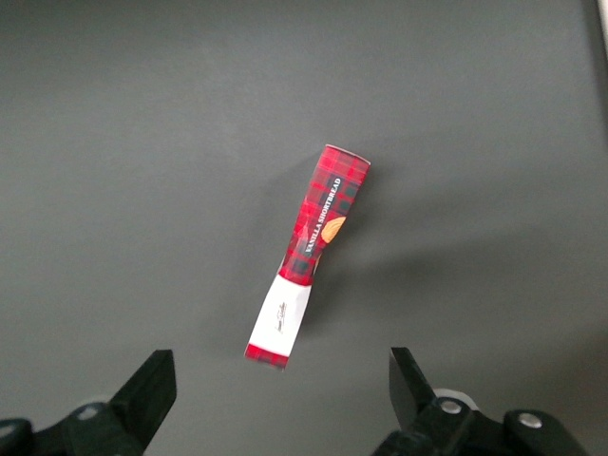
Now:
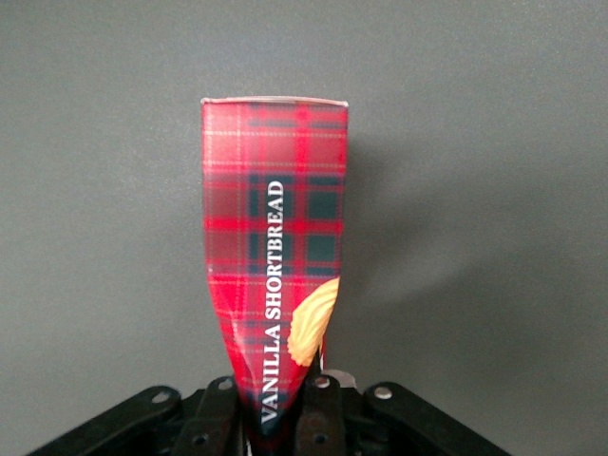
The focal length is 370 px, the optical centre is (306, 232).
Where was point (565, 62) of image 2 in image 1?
[456, 135]
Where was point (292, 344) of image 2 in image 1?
[323, 232]
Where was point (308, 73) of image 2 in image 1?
[334, 119]
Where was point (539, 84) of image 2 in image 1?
[443, 143]
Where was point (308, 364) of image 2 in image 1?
[327, 241]
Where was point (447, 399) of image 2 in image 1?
[378, 291]
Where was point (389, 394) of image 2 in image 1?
on the gripper
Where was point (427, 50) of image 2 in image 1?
[394, 118]
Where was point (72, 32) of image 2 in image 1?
[217, 77]
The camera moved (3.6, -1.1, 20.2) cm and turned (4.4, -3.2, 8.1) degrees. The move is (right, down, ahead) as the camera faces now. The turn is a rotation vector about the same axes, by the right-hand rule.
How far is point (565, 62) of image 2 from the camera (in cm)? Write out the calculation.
Match in image 1: (456, 135)
Lens distortion: small
Without the rotation = (456, 135) rotated by (-4.4, 3.2, -8.1) degrees = (464, 141)
Shift in x = 464 - 565 = -101 px
Pixels from centre = 464 - 306 = 158 px
Depth = (focal length * move right - pixels from centre * move ahead) / shift = (370 * 3.6 - 158 * 20.2) / (-101) = (1332 - 3191.6) / (-101) = -1859.6 / (-101) = 18.4 cm
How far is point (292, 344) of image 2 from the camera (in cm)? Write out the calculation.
Match in image 1: (323, 232)
Lens distortion: small
Without the rotation = (323, 232) rotated by (-4.4, 3.2, -8.1) degrees = (346, 257)
Shift in y = 257 - 344 = -87 px
Pixels from centre = 257 - 232 = 25 px
Depth = (focal length * move down - pixels from centre * move ahead) / shift = (370 * (-1.1) - 25 * 20.2) / (-87) = (-407 - 505) / (-87) = -912 / (-87) = 10.5 cm
